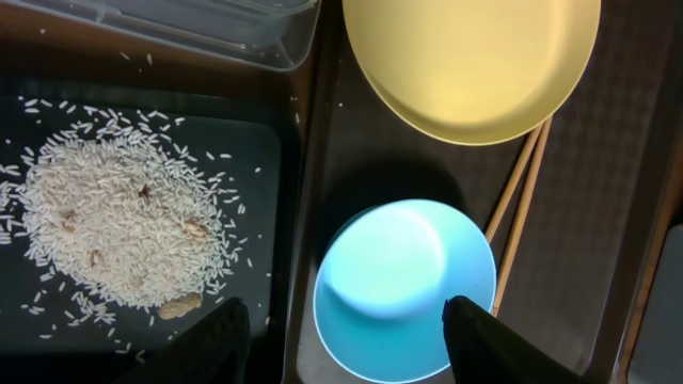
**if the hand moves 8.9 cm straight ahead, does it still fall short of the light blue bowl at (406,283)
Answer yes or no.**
Yes.

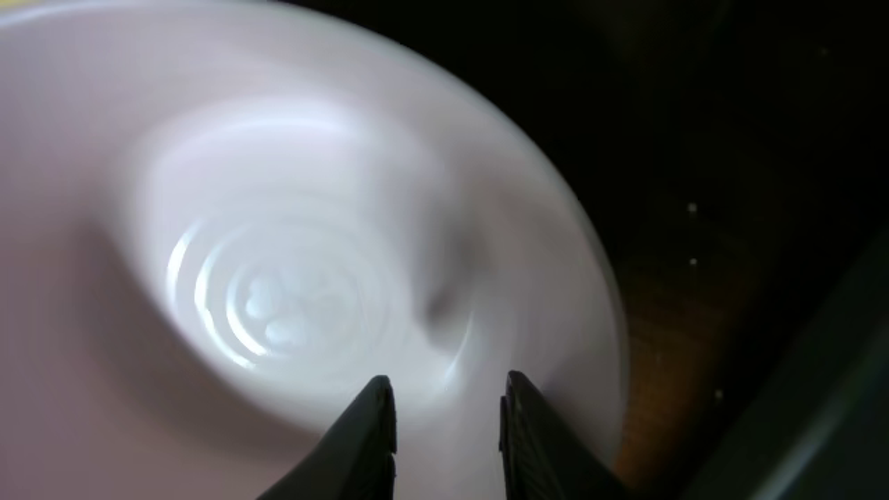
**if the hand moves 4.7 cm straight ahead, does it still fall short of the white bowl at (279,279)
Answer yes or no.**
No.

